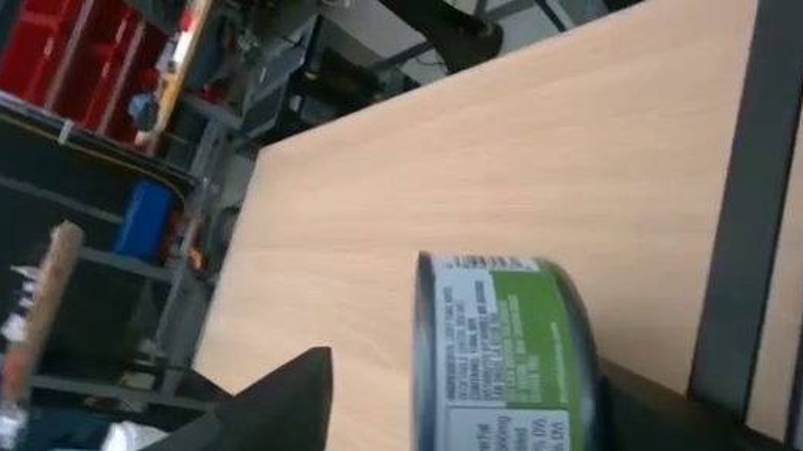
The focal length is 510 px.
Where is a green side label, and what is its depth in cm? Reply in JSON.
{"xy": [510, 408], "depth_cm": 8.4}
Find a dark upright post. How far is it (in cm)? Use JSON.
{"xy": [760, 186], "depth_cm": 11.3}
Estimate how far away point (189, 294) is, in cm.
258.3
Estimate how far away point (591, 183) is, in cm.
16.9
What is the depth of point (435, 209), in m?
0.230
